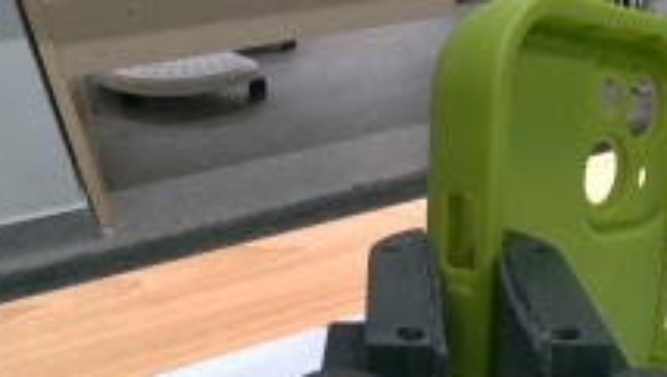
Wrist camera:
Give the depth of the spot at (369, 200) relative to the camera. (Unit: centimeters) 145.9cm
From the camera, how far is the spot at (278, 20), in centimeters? 134.4cm
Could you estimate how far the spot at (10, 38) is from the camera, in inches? 46.0in
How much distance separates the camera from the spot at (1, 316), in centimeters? 34.0cm
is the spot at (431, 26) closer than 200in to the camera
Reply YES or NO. YES
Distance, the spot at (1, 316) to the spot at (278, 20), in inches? 42.4in
